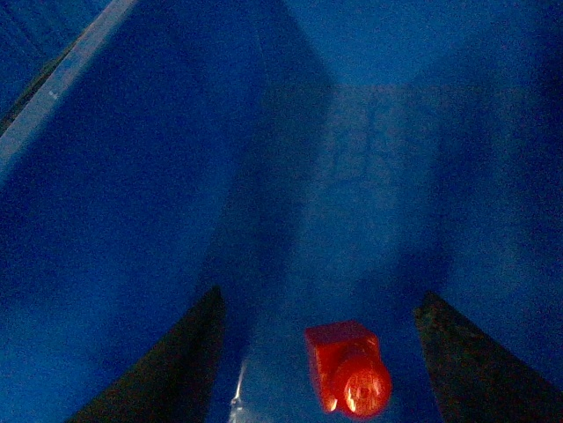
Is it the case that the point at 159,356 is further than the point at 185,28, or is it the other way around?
the point at 185,28

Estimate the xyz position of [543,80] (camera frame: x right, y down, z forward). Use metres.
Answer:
(0.235, -0.128, 0.324)

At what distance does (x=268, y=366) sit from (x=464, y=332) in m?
0.19

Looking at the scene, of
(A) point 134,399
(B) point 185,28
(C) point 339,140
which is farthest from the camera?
(C) point 339,140

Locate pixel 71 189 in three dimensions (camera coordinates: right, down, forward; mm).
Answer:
(-104, -14, 167)

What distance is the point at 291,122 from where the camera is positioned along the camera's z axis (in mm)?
359

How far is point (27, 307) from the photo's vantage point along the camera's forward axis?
0.15m

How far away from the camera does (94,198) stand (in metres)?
0.18

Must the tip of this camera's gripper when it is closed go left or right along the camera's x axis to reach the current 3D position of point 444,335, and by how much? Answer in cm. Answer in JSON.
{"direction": "right", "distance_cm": 2.8}

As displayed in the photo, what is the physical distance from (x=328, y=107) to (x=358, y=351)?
26.6 cm

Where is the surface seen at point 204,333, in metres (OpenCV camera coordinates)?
(-0.020, 0.027, 0.082)

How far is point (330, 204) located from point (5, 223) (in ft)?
0.74

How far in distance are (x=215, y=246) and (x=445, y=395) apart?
0.24m

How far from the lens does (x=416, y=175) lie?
30.9cm

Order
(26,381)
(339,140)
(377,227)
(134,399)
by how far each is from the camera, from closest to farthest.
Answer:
(134,399) < (26,381) < (377,227) < (339,140)

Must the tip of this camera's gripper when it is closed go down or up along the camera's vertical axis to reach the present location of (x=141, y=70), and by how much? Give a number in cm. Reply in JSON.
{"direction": "up", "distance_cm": 10.9}

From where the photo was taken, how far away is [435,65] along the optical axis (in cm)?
34.2

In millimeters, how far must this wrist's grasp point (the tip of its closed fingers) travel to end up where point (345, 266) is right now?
179

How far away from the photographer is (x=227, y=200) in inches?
12.62

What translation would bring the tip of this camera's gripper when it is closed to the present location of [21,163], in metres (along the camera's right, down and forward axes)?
(-0.121, -0.046, 0.044)

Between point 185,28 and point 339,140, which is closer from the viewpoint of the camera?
point 185,28

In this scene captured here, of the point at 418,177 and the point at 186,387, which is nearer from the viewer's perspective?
the point at 186,387

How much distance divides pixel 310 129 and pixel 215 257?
0.16 meters

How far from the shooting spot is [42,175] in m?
0.15

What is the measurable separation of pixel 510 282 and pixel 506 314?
0.96 inches

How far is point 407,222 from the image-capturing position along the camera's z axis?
0.29 m

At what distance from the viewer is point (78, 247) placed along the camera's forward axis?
0.17 m
